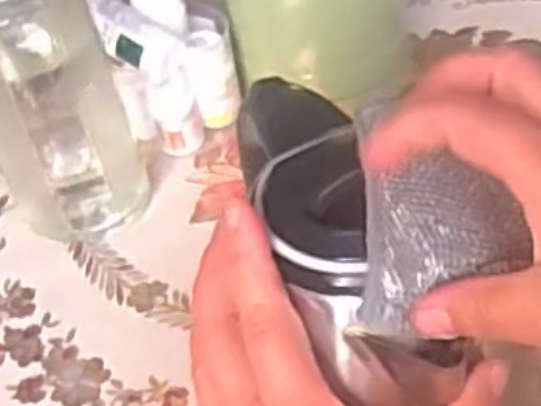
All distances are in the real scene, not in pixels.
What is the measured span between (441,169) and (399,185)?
22mm

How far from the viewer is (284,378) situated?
33.9 cm

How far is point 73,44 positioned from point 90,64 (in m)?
0.019

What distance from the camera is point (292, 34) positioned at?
2.221ft

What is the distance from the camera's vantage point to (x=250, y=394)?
1.136 ft

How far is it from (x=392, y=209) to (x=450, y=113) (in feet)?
0.143

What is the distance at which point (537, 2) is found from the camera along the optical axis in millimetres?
771

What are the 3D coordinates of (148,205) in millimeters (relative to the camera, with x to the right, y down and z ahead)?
(-82, 2, 654)

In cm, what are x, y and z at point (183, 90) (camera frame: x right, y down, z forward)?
(-5.9, -7.8, 67.0)

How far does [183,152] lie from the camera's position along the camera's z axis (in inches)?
26.97

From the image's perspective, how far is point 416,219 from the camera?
33.5 cm

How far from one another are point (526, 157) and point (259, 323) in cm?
11.6

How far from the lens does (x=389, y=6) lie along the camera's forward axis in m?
0.666

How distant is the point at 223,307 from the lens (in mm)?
359

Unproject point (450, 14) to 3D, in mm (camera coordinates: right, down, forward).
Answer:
(151, -158, 776)

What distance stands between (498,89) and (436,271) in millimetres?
69

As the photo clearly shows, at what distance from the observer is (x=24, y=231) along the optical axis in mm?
654
